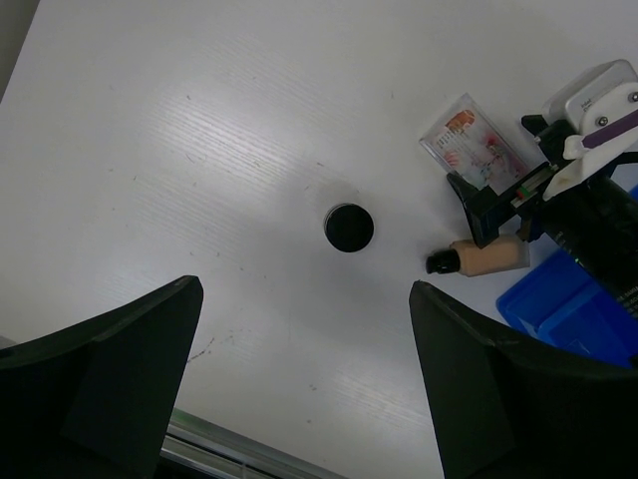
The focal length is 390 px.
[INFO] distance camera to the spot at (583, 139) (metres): 0.219
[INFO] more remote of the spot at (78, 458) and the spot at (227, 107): spot at (227, 107)
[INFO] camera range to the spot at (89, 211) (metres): 0.378
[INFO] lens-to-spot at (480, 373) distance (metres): 0.087
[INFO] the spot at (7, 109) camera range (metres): 0.360
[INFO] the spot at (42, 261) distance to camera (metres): 0.383
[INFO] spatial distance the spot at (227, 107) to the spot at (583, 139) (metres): 0.290
